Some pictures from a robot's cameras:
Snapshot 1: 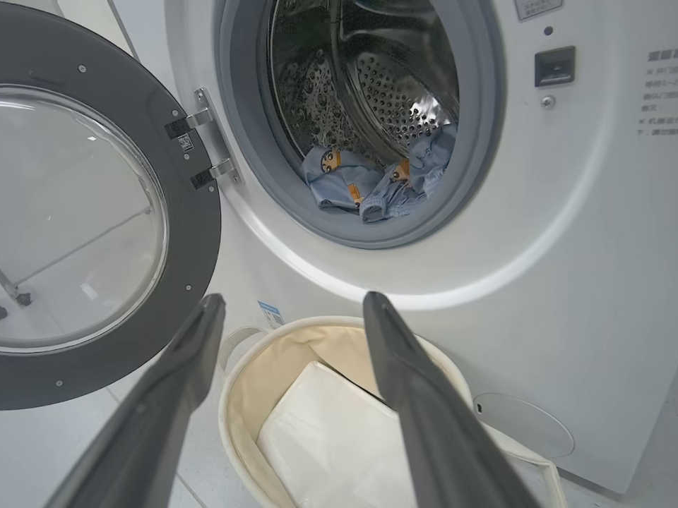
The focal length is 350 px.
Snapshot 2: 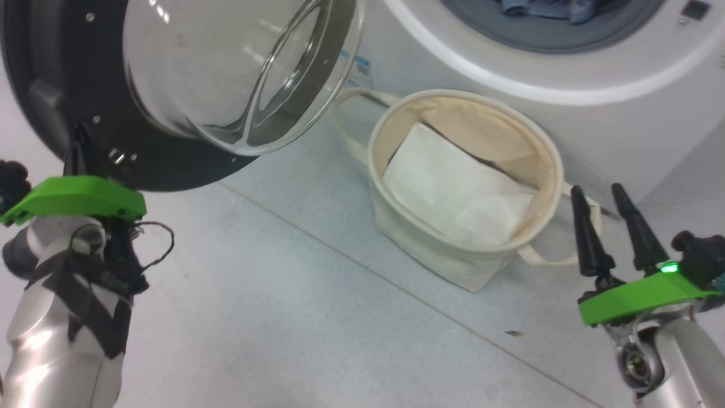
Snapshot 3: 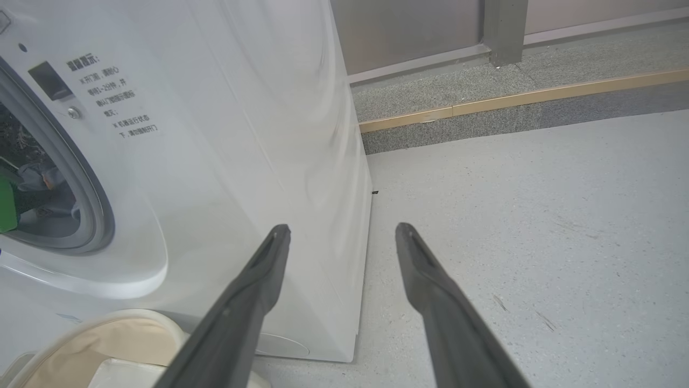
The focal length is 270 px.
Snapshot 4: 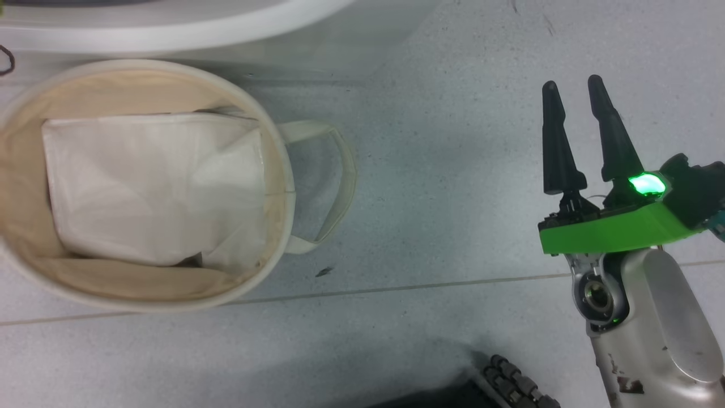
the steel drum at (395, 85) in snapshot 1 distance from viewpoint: 641 mm
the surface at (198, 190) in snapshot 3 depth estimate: 185 mm
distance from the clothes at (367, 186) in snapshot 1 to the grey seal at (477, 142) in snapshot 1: 214 mm
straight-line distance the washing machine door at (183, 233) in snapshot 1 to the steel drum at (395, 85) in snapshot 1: 456 mm
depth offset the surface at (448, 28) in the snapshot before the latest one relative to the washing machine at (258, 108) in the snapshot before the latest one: 690 mm
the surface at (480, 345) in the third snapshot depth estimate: 62 mm
